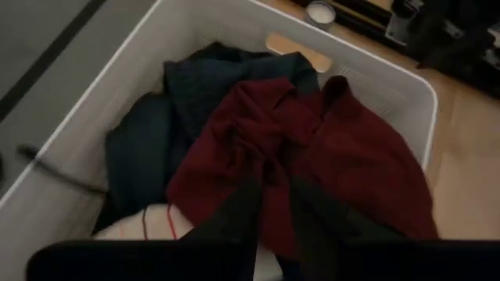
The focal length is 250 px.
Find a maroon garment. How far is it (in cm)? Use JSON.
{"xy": [278, 135], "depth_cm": 20.9}
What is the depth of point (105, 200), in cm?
27.2
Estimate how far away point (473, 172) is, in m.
0.47
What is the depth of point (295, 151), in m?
0.21
